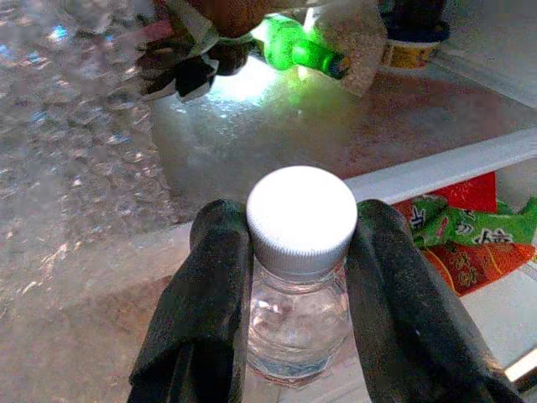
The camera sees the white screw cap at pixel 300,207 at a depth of 9 cm.
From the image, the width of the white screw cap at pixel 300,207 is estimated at 3 cm.
